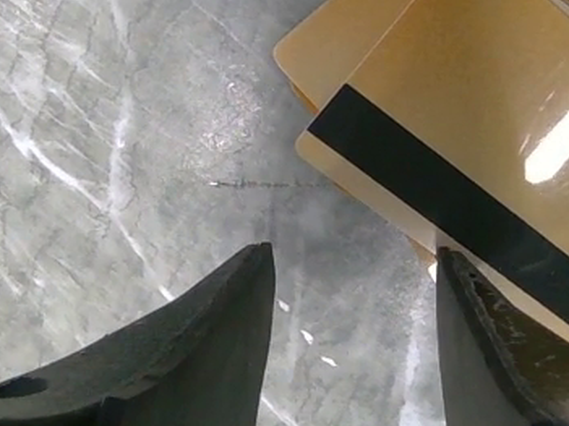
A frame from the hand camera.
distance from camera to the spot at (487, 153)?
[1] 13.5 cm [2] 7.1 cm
[1]
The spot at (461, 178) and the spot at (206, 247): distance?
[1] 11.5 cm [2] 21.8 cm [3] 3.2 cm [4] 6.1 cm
[4]
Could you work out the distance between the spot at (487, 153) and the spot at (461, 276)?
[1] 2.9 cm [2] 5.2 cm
[1]
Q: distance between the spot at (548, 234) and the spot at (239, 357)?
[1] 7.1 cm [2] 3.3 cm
[1]
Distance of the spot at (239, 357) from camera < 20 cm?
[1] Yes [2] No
[1]
